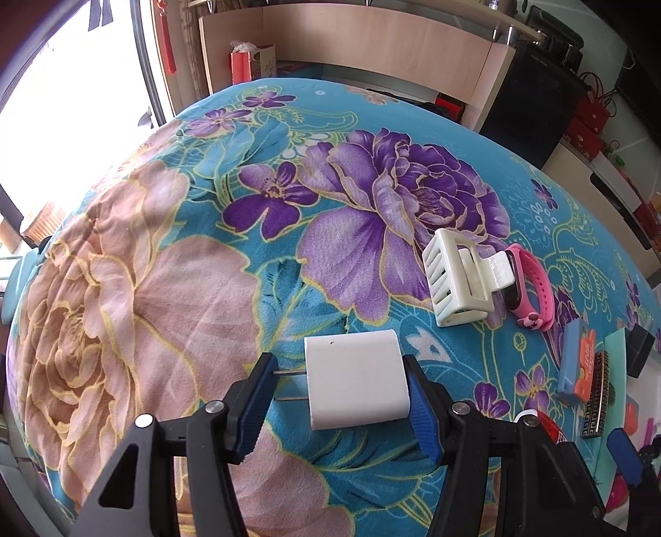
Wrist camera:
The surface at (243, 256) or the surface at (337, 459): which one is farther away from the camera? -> the surface at (243, 256)
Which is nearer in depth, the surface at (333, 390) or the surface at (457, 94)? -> the surface at (333, 390)
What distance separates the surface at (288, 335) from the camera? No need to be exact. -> 13 centimetres
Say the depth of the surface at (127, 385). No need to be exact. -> 10 centimetres
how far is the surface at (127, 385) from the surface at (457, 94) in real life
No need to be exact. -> 148 centimetres
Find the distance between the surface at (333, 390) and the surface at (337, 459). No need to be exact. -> 4 centimetres
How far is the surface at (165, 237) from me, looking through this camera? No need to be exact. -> 14 centimetres
